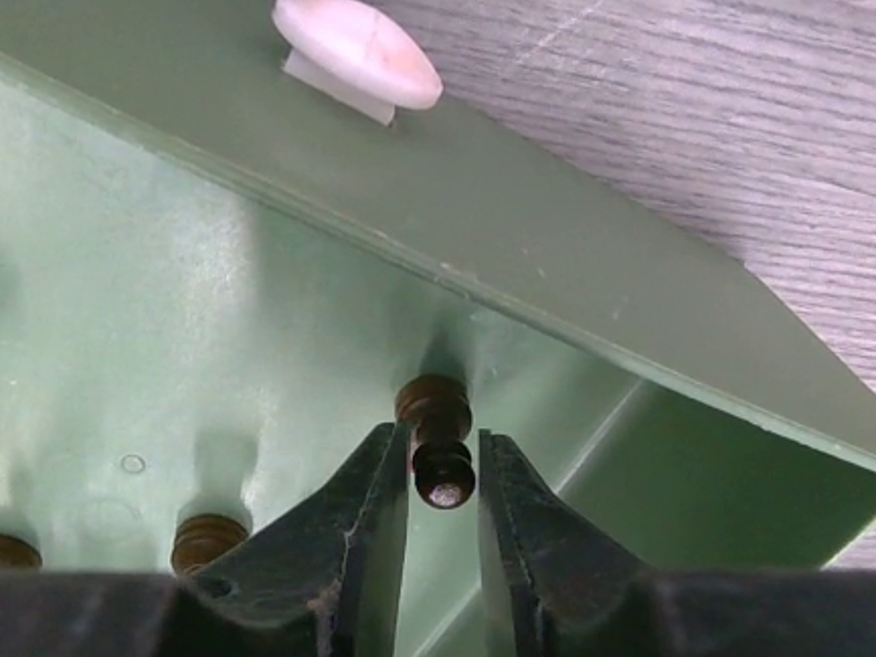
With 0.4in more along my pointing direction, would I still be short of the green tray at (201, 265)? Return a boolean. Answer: true
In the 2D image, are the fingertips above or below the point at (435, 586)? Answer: In the 2D image, the fingertips are above the point at (435, 586).
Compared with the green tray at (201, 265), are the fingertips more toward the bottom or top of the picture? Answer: The fingertips are nearer the bottom of the picture than the green tray at (201, 265).
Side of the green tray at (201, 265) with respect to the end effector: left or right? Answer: Left.
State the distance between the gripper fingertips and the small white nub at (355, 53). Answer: About 8.0cm straight-line.
